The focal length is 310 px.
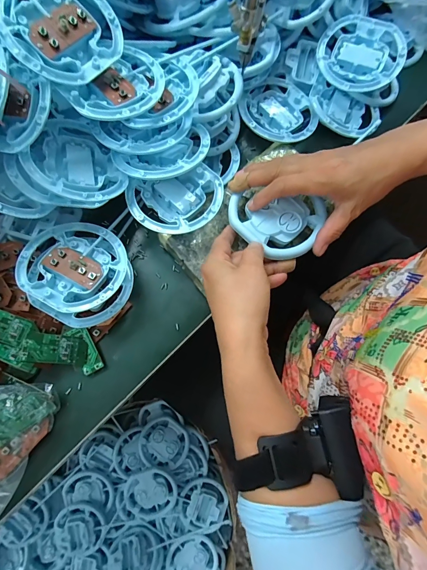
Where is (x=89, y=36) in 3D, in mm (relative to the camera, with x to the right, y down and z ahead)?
(-117, -234, 286)

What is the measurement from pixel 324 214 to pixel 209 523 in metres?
0.653

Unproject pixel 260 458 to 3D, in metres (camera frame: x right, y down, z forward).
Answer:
(0.035, 0.129, 0.236)

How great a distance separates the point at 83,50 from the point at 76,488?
30.05 inches

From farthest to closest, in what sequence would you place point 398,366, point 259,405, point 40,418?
point 40,418
point 259,405
point 398,366

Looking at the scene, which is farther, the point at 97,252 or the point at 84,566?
the point at 84,566

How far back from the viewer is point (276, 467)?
230 mm

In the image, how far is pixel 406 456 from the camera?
16.6 cm

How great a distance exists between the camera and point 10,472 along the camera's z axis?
299mm

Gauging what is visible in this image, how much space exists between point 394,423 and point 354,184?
20.7 cm

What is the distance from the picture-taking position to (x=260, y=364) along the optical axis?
0.250m

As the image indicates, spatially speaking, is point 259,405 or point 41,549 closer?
point 259,405

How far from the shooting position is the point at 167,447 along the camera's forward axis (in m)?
0.665

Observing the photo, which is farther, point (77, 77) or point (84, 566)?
point (84, 566)

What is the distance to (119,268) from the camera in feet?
1.060

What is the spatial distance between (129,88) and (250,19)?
0.427 feet

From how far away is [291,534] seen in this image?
21.7 centimetres

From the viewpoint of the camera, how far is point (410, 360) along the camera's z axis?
7.22 inches

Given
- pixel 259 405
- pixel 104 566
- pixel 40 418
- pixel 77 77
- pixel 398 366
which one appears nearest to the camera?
pixel 398 366

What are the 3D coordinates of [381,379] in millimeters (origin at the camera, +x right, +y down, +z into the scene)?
(101, 57, 193)

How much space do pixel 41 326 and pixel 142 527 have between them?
0.576 meters

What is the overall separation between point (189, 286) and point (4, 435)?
0.778 feet

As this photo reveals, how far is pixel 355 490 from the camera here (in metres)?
0.243
